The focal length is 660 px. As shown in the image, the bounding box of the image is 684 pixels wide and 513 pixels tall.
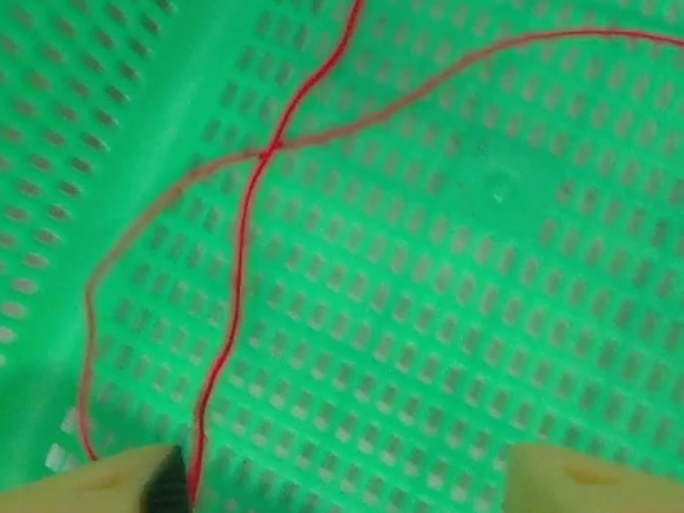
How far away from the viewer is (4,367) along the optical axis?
173mm

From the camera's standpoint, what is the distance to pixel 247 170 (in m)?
0.19

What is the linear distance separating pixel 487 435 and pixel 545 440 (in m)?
0.01

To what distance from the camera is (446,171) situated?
179mm

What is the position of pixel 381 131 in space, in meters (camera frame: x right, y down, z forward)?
(0.011, -0.035, 0.182)

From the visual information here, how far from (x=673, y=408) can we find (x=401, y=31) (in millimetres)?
123

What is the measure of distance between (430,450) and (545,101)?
0.10 metres

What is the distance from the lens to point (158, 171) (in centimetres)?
18.5

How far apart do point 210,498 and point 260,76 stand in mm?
118

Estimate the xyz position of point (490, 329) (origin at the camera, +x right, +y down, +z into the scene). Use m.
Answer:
(0.039, 0.019, 0.175)

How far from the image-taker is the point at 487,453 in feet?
0.56

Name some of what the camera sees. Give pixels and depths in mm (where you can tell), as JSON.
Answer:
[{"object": "green basket", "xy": [552, 334], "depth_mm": 172}, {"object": "thin red cable", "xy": [274, 146]}]

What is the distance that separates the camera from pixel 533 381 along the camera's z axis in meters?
0.17

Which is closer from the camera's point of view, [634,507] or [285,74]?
[634,507]

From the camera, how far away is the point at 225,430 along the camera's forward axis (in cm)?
18.0

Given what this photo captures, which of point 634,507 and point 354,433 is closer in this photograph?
point 634,507

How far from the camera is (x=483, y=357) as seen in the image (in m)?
0.17
